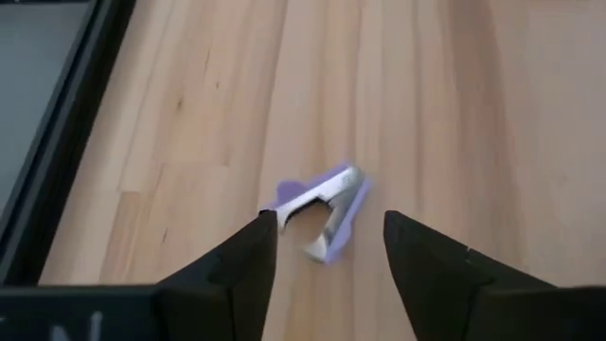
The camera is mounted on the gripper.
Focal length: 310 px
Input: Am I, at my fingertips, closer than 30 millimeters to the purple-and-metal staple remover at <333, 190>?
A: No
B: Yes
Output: A
